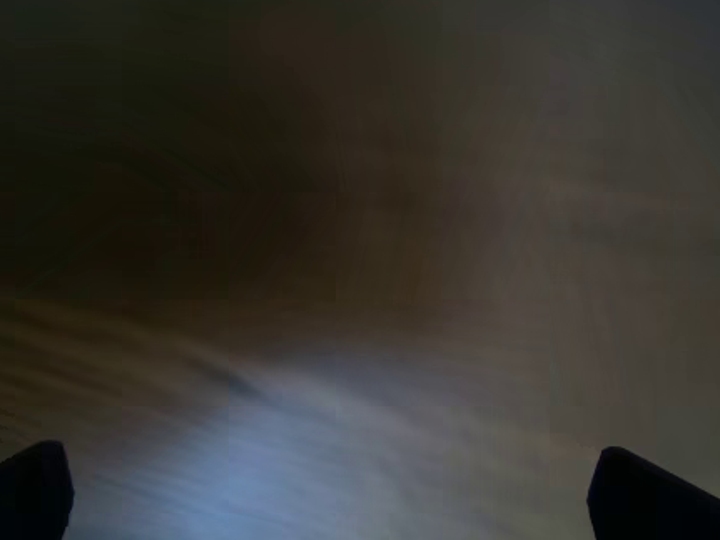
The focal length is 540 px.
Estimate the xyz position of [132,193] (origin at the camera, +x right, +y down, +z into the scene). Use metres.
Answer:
(-0.083, -0.028, 0.194)

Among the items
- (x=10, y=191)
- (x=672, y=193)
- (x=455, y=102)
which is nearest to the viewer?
(x=10, y=191)

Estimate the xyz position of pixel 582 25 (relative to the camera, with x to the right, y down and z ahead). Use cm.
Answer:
(9.5, -10.5, 24.0)

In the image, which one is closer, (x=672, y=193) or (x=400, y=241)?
(x=400, y=241)

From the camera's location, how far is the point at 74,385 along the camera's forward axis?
186mm

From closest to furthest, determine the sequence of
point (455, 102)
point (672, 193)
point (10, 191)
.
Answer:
point (10, 191)
point (455, 102)
point (672, 193)

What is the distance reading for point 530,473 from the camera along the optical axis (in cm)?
22.6

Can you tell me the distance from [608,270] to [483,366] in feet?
0.23

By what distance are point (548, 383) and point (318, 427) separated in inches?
3.89

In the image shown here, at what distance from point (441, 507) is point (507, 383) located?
56 mm

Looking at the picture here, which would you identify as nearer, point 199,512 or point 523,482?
point 199,512

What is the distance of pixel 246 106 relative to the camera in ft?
0.67

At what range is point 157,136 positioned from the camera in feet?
0.65

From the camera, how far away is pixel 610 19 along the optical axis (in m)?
0.24

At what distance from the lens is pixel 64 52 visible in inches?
7.47

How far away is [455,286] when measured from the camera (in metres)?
0.22

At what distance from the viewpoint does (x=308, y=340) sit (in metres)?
0.21

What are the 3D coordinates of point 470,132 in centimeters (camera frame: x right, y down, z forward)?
(4.5, -5.6, 22.6)

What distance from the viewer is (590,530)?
0.23m

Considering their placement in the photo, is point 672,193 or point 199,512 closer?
point 199,512

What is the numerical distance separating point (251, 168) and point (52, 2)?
0.302 feet

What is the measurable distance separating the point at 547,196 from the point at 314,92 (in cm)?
10.6

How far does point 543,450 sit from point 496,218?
0.323 ft
